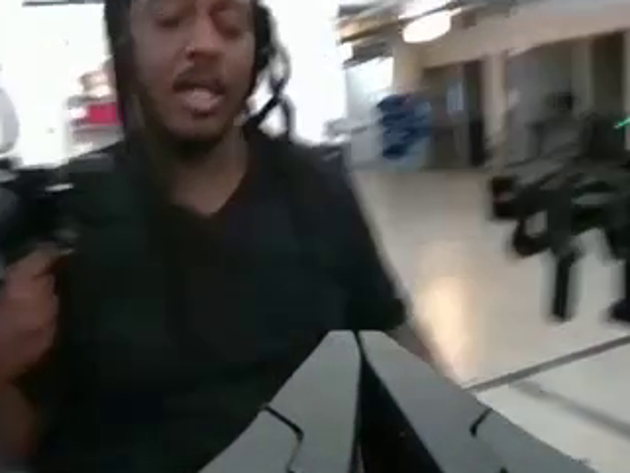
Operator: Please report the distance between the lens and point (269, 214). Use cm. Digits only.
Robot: 65
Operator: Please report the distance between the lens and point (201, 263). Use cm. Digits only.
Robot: 61
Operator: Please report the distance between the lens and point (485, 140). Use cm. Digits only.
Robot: 508
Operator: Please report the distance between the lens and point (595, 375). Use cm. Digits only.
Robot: 271
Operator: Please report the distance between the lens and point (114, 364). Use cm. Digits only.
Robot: 58
